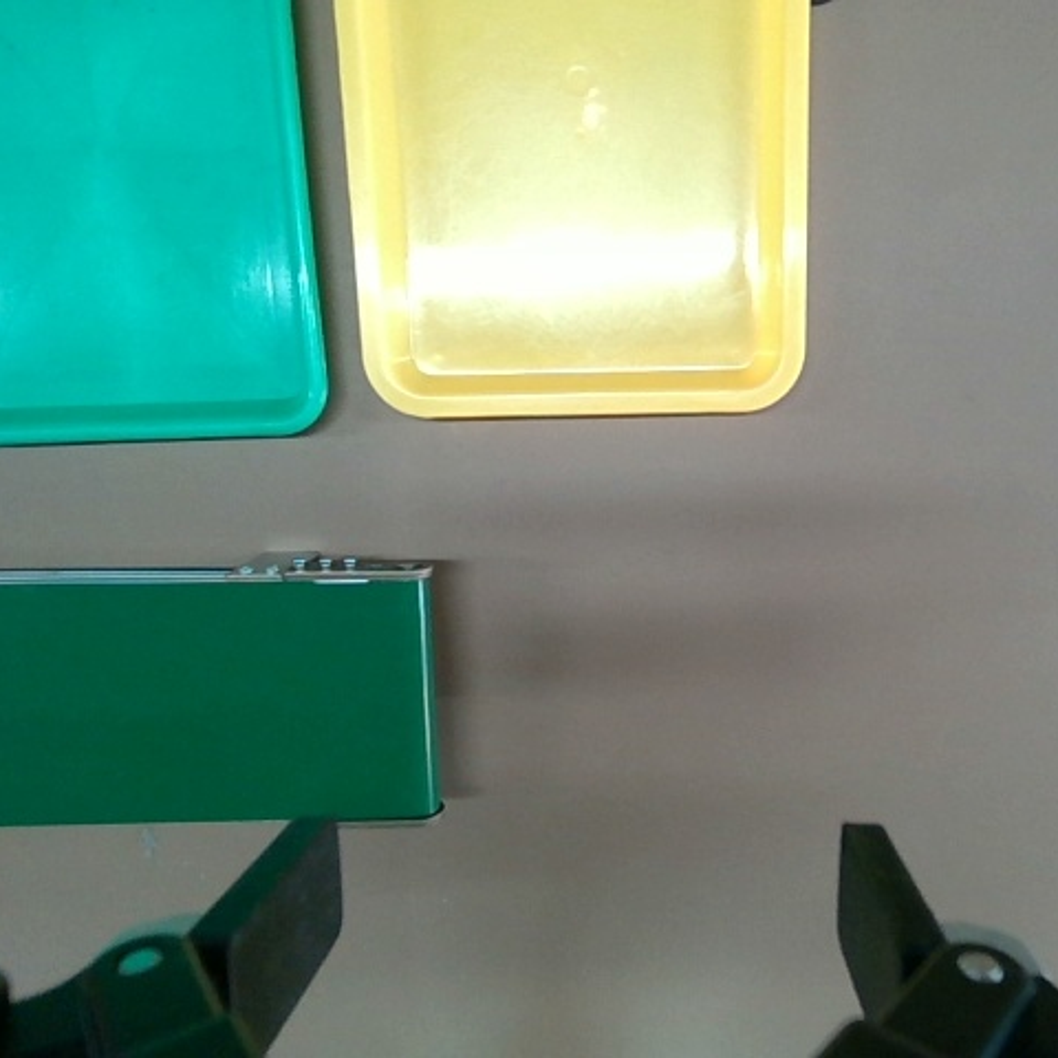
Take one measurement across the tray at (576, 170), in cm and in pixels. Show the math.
True span ~ 26.3 cm
Opposite edges: (353, 208), (805, 208)
Apparent span = 805 - 353 = 452 px
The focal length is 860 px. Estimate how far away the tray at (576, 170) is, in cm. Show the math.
Distance from the camera = focal length * true span / apparent span = 860 * 26.3 / 452 = 50.0 cm
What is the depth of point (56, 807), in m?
0.501
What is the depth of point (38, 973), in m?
0.598
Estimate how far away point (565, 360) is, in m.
0.536
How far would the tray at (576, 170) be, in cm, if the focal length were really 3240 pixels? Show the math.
Distance from the camera = focal length * true span / apparent span = 3240 * 26.3 / 452 = 188.5 cm
